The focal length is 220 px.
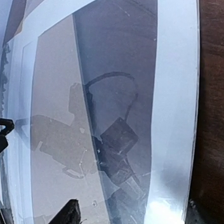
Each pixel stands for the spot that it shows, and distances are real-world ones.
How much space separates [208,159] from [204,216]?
2.5 cm

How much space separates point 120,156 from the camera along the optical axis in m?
0.13

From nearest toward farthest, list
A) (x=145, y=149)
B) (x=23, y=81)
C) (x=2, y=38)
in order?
(x=145, y=149) < (x=23, y=81) < (x=2, y=38)

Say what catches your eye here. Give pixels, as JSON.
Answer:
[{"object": "clear reflective pane", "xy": [114, 60]}]

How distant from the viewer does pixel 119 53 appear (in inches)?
5.19

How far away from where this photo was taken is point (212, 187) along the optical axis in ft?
0.28

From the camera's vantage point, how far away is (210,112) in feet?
0.28

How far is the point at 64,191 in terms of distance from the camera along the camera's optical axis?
0.19m

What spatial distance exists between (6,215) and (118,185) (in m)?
0.47

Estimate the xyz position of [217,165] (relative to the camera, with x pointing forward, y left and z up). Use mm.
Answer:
(83, -45, -24)

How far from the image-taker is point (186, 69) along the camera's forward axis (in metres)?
0.10

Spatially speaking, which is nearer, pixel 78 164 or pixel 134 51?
pixel 134 51

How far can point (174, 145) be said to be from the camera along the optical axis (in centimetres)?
10.1

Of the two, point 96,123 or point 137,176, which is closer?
point 137,176

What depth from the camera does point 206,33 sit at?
0.09 metres

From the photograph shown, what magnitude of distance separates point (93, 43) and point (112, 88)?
0.04 m

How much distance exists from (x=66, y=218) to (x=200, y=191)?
0.197ft

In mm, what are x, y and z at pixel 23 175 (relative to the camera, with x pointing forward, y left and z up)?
(291, 131, -94)
